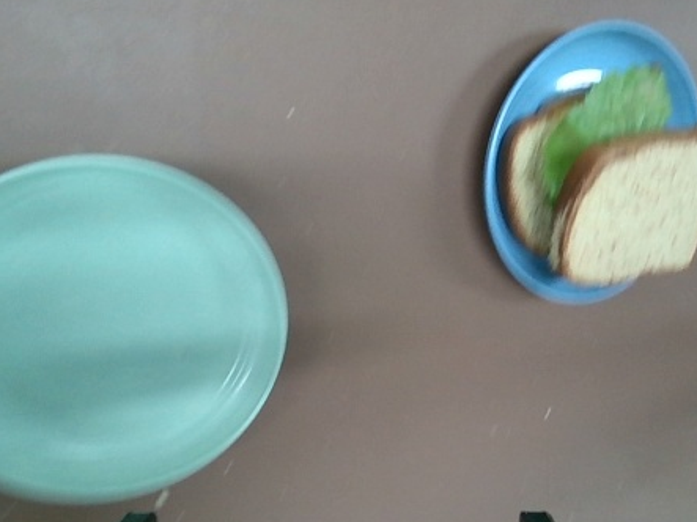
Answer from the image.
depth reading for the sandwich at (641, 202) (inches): 16
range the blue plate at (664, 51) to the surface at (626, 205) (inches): 5
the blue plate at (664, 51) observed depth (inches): 18
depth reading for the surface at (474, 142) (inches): 17
